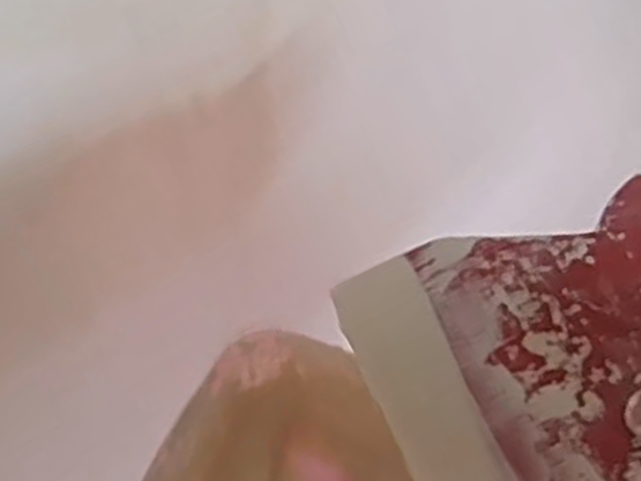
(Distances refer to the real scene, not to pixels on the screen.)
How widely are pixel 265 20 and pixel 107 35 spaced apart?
2.40 inches

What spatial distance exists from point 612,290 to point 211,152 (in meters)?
0.185

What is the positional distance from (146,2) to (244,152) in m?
0.104

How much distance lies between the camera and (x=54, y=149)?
1.043 feet

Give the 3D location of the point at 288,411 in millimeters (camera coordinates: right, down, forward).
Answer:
(-12, 70, 352)

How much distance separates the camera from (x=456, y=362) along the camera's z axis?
0.255 m

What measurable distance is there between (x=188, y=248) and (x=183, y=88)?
0.116 m

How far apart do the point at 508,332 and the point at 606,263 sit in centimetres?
3.8

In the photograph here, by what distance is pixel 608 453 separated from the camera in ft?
0.833

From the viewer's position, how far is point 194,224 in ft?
1.366

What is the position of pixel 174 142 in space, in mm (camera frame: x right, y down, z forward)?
(-56, -37, 356)

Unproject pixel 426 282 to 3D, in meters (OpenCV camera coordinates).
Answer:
(0.033, 0.013, 0.259)

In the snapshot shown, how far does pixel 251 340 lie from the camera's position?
31.6cm

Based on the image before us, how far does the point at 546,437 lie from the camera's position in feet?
0.831

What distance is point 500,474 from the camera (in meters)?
0.251

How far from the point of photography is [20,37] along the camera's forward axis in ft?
0.889

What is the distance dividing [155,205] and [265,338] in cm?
10.2

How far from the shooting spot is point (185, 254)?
434 millimetres
